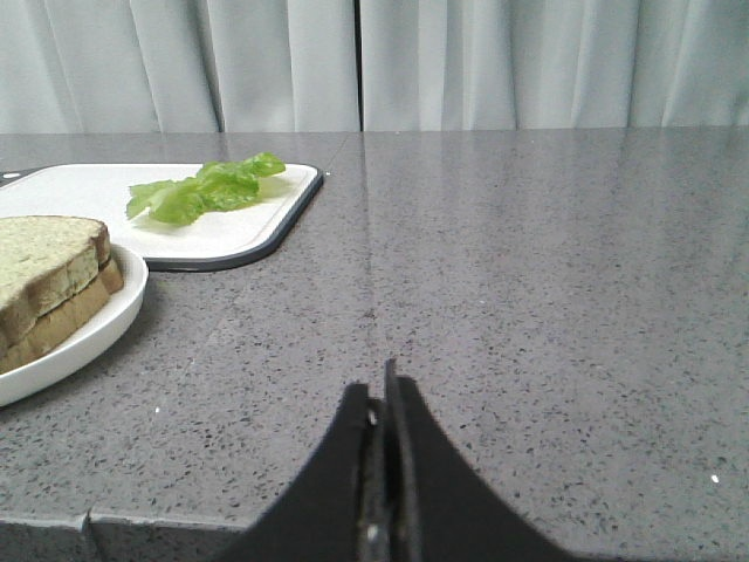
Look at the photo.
The approach depth from the fingertips to the lettuce is about 14.9 in.
The lettuce lies to the gripper's left.
